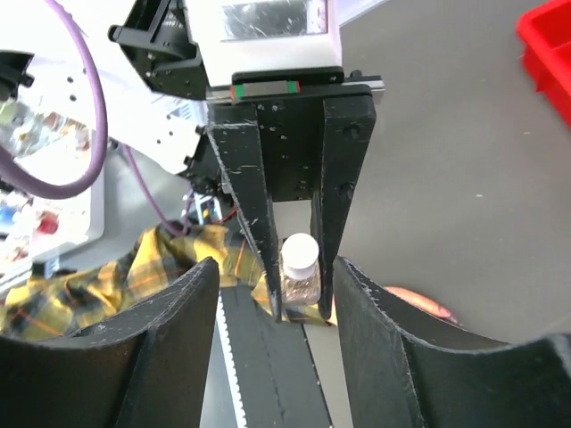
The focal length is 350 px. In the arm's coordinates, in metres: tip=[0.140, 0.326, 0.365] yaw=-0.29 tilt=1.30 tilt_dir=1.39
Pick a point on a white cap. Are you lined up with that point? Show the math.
White cap: pixel (300, 250)
Going straight down, the gripper lands at: (289, 273)
Error right in the image ≈ 0.008 m
Error up in the image ≈ 0.007 m
Image right, in the arm's axes = (cos(yaw), sin(yaw)) = (cos(-0.29), sin(-0.29)) = (0.958, -0.286)
Image up, in the arm's axes = (-sin(yaw), cos(yaw)) = (0.286, 0.958)
Move = error right × image right + error up × image up = 0.008 × (0.958, -0.286) + 0.007 × (0.286, 0.958) = (0.010, 0.004) m
Target = tip + move = (0.140, 0.326) + (0.010, 0.004) = (0.150, 0.330) m
Distance to move = √(0.010² + 0.004²) = 0.011 m
Lined up (within 0.02 m)? 0.011 < 0.02, so yes
